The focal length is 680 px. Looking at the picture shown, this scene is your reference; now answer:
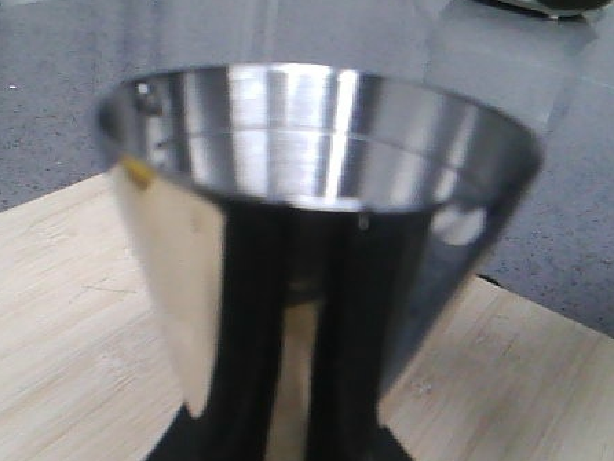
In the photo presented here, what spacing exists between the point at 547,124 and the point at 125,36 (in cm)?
36.7

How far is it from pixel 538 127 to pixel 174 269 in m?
0.54

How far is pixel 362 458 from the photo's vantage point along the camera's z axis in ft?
0.26

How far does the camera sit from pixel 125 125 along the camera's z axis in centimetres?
9.1

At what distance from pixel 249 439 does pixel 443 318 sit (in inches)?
8.58

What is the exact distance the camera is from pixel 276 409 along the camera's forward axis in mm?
72

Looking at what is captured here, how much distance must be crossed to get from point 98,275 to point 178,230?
22.5cm

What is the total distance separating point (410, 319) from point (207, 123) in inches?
2.10

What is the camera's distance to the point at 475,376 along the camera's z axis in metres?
0.26

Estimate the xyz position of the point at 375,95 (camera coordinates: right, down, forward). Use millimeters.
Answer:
(12, -24, 119)

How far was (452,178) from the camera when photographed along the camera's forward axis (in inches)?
4.47

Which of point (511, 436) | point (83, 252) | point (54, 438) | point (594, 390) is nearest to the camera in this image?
point (54, 438)

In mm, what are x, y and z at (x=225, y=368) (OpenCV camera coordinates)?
(-8, 14, 70)

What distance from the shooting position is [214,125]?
0.11 m

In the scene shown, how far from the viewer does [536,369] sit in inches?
10.62

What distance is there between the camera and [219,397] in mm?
73

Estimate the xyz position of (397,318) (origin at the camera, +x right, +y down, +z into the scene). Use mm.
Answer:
(9, 9, 66)

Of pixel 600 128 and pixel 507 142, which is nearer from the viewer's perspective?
pixel 507 142

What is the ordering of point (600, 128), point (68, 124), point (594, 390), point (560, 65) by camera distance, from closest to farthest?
point (594, 390)
point (68, 124)
point (600, 128)
point (560, 65)

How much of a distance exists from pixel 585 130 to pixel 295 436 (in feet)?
1.84

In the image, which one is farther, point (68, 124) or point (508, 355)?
point (68, 124)

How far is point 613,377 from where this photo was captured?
27.4 cm

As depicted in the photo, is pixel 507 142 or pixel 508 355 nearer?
pixel 508 355
